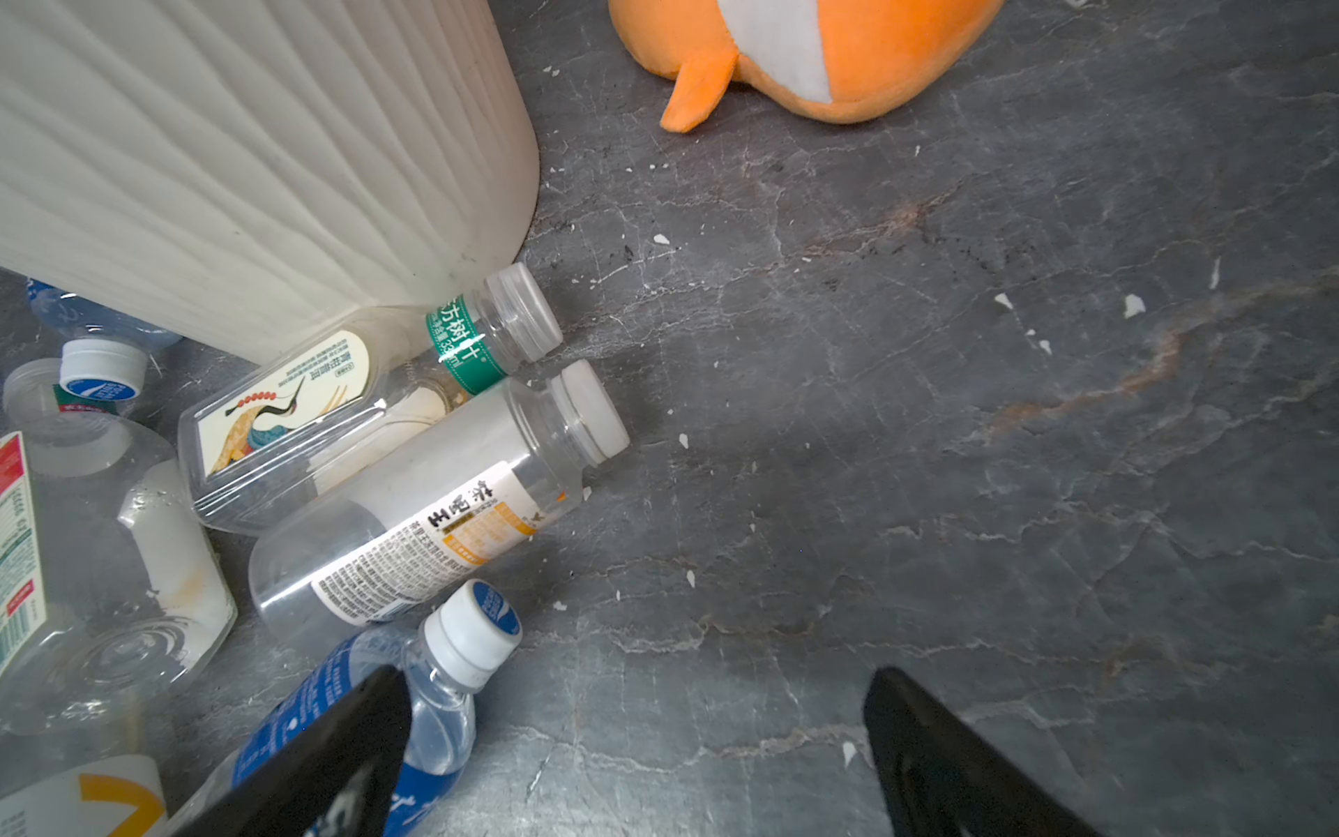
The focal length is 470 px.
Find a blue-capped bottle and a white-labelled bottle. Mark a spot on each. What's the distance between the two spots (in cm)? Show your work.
Blue-capped bottle: at (448, 655), depth ≈ 16.3 cm
White-labelled bottle: at (481, 480), depth ≈ 17.0 cm
Gap across the image ≈ 5.6 cm
Depth gap = 17.0 - 16.3 = 0.7 cm
Distance = √(gap across the image² + depth gap²) = √(5.6² + 0.7²) = 5.6 cm
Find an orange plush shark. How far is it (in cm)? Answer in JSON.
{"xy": [844, 59], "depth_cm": 18.9}
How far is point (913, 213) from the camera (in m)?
0.228
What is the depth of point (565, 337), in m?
0.246
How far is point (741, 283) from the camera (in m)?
0.235
